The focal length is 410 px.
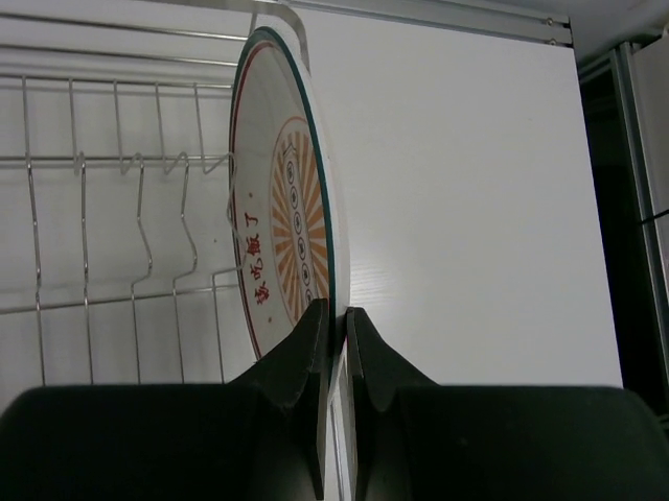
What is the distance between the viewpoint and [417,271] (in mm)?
422

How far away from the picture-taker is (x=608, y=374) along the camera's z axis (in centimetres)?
49.9

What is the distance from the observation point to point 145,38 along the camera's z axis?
1.168ft

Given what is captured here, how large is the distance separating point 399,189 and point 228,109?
7.23 inches

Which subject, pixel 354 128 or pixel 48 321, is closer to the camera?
pixel 48 321

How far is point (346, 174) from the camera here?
1.337 ft

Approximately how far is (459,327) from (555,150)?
0.862 feet

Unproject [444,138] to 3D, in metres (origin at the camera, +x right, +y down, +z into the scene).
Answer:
(0.113, -0.130, 0.454)

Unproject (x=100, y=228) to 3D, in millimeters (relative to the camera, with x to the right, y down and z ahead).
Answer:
(-193, -22, 327)

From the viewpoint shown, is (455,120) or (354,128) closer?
(354,128)

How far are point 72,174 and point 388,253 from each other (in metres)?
0.283

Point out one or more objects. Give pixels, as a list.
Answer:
- plate (290, 209)

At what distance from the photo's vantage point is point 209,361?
1.129ft

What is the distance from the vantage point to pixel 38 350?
304 mm

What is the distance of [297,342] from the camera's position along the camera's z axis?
0.104 meters

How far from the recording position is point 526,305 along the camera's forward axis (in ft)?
1.527

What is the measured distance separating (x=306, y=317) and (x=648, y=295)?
0.724 m

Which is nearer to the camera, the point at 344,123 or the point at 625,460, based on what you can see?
the point at 625,460
